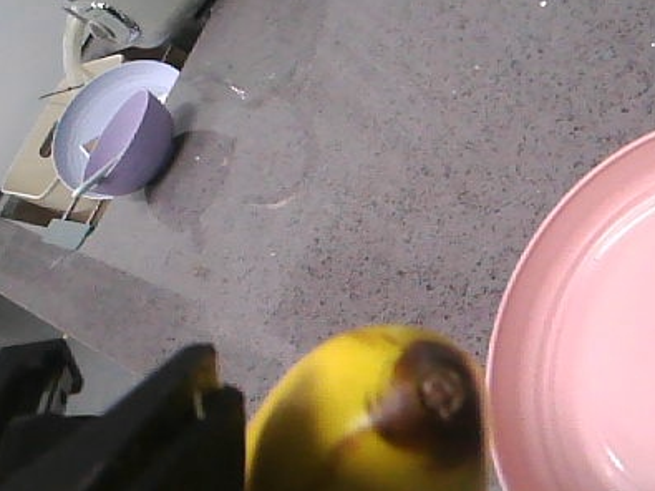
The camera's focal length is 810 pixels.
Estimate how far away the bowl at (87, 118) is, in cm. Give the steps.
Physical span ≈ 22.0 cm
Edge pixels: (55, 163), (155, 61)
Span in pixels = √((155 − 55)² + (163 − 61)²) = 143 px
Distance from the camera = focal length × physical span ÷ span in pixels = 810 × 22.0 ÷ 143 = 124.6 cm
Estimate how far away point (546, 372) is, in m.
0.378
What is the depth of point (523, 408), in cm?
36.7
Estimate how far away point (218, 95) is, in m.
0.947
